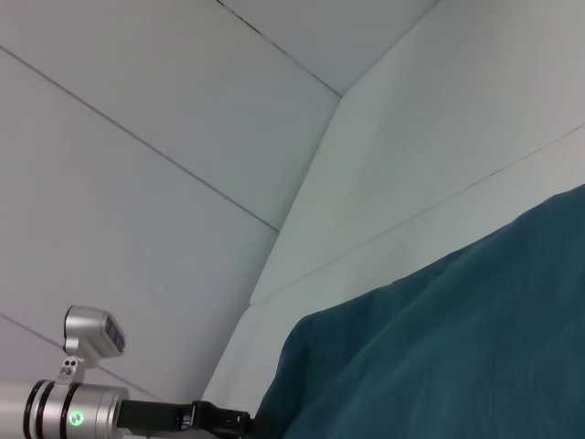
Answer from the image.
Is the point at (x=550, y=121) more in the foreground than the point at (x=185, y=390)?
yes

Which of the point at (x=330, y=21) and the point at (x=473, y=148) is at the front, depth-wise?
the point at (x=473, y=148)

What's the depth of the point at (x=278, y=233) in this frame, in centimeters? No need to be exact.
around 119 centimetres

